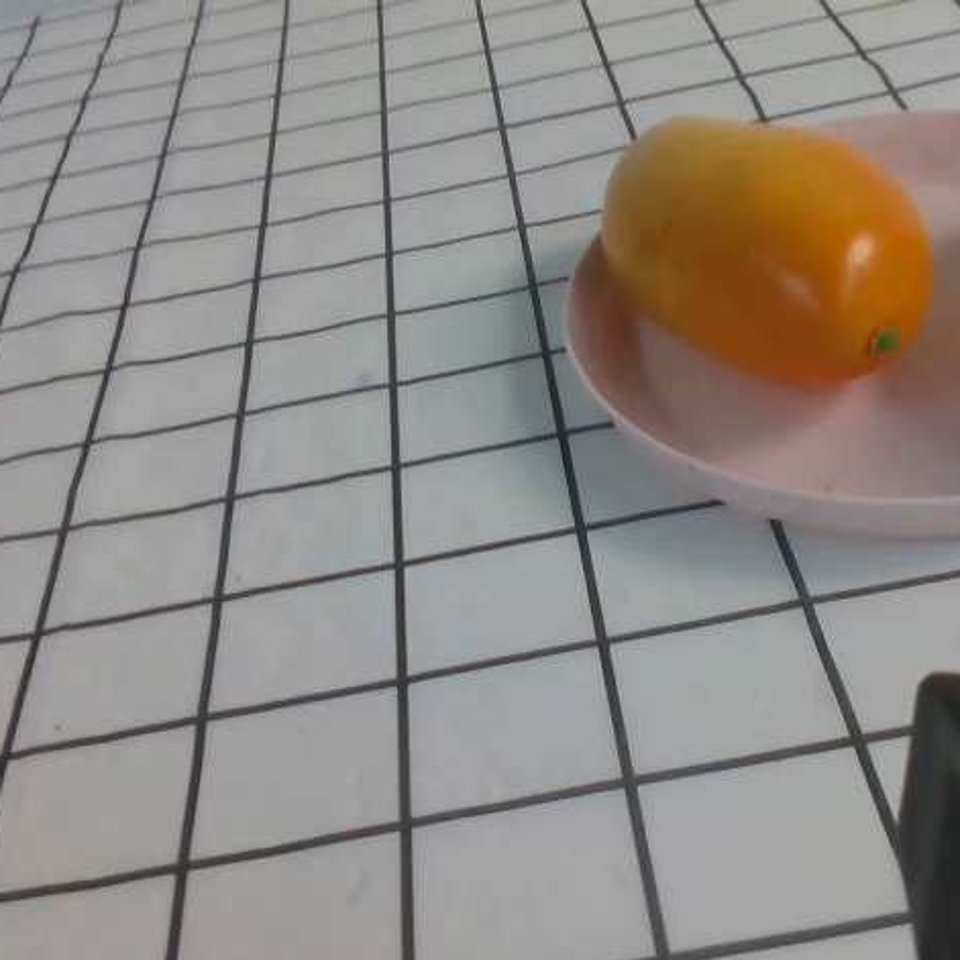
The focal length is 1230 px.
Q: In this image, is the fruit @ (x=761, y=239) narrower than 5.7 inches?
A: yes
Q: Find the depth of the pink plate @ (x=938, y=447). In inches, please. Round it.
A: 12
